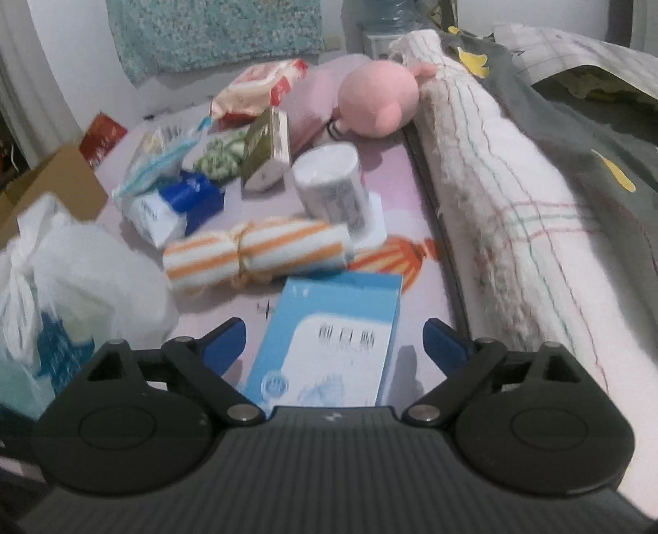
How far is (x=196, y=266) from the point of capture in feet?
0.629

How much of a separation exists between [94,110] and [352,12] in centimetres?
147.0

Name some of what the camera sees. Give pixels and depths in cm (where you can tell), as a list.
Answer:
- orange-striped rolled towel [254, 255]: 19.4 cm
- pink plush toy [378, 101]: 25.7 cm
- paper roll [333, 189]
- cream blanket [514, 206]

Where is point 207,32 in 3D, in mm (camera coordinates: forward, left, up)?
(1123, 637, 1137)

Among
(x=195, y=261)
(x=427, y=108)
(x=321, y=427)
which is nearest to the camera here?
(x=321, y=427)

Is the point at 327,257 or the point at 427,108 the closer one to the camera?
the point at 327,257

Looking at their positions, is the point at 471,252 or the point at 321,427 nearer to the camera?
the point at 321,427

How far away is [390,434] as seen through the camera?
5.3 cm

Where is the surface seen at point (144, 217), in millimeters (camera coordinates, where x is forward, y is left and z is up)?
(224, 161, 37)

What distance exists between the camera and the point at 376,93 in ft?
0.842

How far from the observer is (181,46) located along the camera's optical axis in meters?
1.131

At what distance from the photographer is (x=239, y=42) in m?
1.211

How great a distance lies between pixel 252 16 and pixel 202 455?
5.530 ft

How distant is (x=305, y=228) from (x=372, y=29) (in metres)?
1.454

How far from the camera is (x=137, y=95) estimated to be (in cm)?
123.6

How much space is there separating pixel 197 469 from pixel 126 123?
1909mm

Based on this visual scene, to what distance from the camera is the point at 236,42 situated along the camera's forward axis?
3.956 feet

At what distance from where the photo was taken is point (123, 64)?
1084 mm
